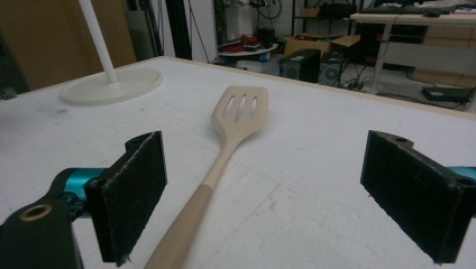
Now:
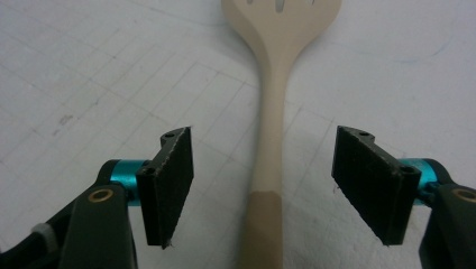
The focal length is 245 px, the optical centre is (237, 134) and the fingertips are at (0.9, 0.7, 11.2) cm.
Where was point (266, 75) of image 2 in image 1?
[224, 146]
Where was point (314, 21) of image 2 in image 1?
[252, 127]
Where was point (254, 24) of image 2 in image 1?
[222, 125]
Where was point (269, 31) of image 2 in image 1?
[229, 129]
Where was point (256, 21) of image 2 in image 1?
[224, 124]
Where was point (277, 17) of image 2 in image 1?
[235, 124]
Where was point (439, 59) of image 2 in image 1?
[313, 149]
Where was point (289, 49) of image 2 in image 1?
[237, 137]
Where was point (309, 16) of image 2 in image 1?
[249, 124]
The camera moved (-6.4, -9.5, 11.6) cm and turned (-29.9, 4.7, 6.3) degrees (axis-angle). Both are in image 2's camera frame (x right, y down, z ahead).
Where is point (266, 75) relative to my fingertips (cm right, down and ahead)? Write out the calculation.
In image 1: (224, 146)
Lens distortion: small
With the camera's turn undone = (224, 146) rotated by (29.9, -4.7, -6.3) degrees = (194, 11)
Shift in x = 194 - 266 = -72 px
Pixels from centre = 194 - 237 = -43 px
Depth = (focal length * move right - pixels from centre * move ahead) / shift = (245 * (-6.4) - (-43) * 11.6) / (-72) = (-1568 - (-498.8)) / (-72) = -1069.2 / (-72) = 14.9 cm
Right of the camera = (x - centre x) * depth / focal length = (266 - 237) * 14.9 / 245 = 1.8 cm
Down from the camera = (y - centre y) * depth / focal length = (75 - 134) * 14.9 / 245 = -3.6 cm
From the fingertips = (right, down, depth) - fingertips = (1.8, -3.6, 14.9) - (0.9, 0.7, 11.2) = (0.9, -4.3, 3.7) cm
Would the fingertips close on that exact spot? no
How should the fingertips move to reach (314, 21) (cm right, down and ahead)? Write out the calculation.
In image 1: (252, 127)
Lens distortion: small
With the camera's turn undone = (252, 127) rotated by (29.9, -4.7, -6.3) degrees = (223, -17)
Shift in x = 223 - 314 = -91 px
Pixels from centre = 223 - 237 = -14 px
Depth = (focal length * move right - pixels from centre * move ahead) / shift = (245 * (-6.4) - (-14) * 11.6) / (-91) = (-1568 - (-162.4)) / (-91) = -1405.6 / (-91) = 15.4 cm
Right of the camera = (x - centre x) * depth / focal length = (314 - 237) * 15.4 / 245 = 4.8 cm
Down from the camera = (y - centre y) * depth / focal length = (21 - 134) * 15.4 / 245 = -7.1 cm
From the fingertips = (right, down, depth) - fingertips = (4.8, -7.1, 15.4) - (0.9, 0.7, 11.2) = (3.9, -7.8, 4.2) cm
Would the fingertips close on that exact spot? no
